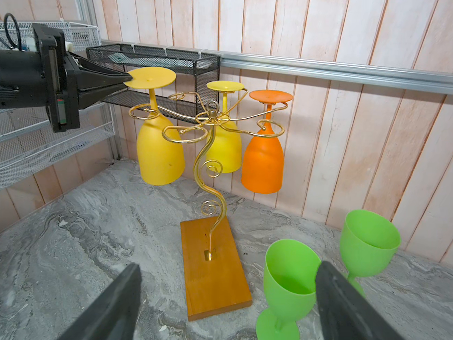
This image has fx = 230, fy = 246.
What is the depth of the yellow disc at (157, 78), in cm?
31.6
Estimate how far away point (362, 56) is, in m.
0.480
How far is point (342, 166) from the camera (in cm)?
57.4
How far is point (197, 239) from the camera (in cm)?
54.6
